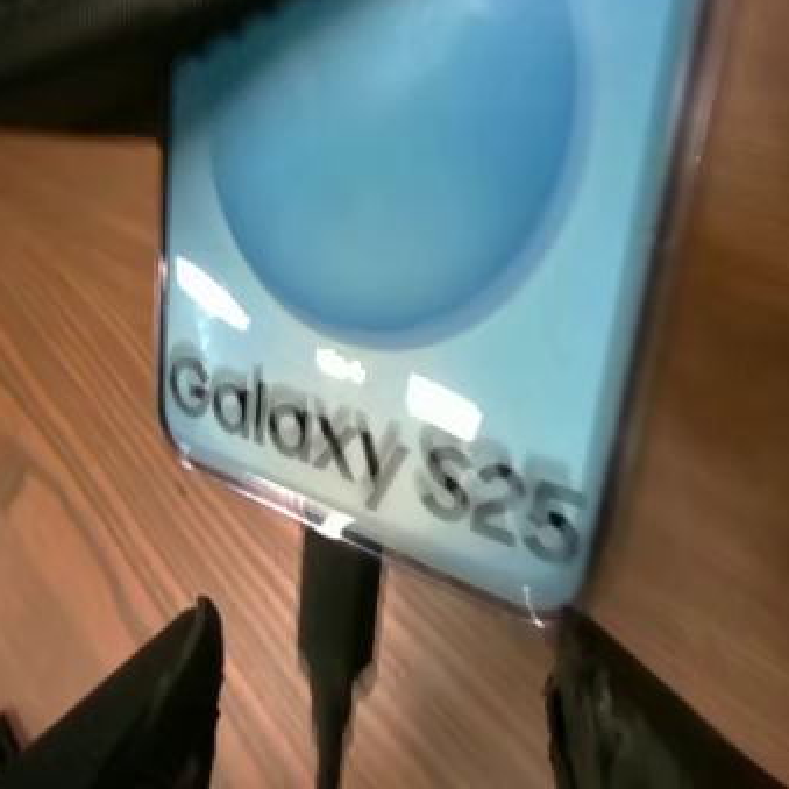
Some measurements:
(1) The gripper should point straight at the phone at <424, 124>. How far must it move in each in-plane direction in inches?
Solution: right by 0.2 inches, up by 2.4 inches
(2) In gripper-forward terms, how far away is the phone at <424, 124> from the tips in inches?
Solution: 0.4 inches
